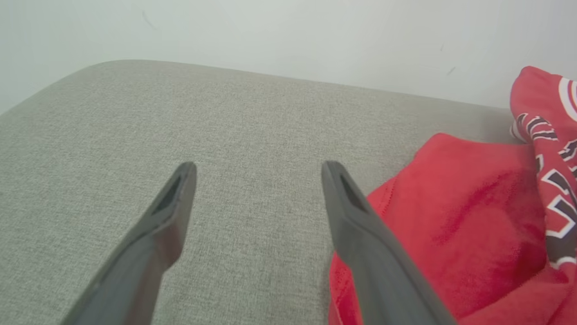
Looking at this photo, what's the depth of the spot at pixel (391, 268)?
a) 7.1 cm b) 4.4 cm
a)
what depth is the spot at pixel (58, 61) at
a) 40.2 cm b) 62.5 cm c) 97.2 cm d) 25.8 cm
b)
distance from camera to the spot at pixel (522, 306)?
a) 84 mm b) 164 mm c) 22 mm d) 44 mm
b)
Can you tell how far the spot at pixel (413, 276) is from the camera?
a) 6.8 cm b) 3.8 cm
a)
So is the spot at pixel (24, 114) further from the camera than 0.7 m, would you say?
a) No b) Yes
a)
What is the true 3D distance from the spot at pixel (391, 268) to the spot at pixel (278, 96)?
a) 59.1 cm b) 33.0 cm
b)
